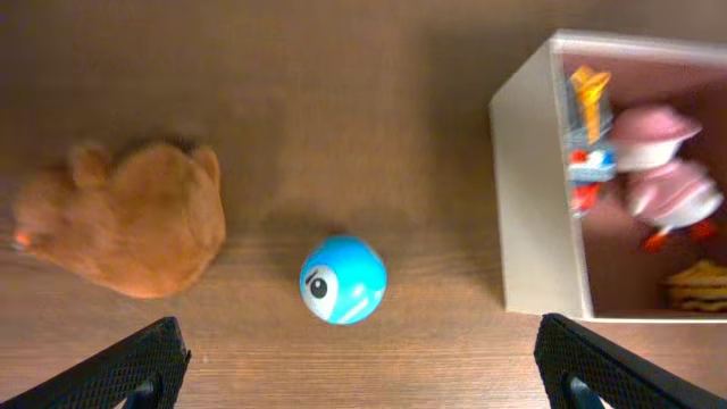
The true width of the blue ball is 55 millimeters.
From the camera's viewpoint, the closer of the brown plush and the desk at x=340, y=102 is the brown plush.
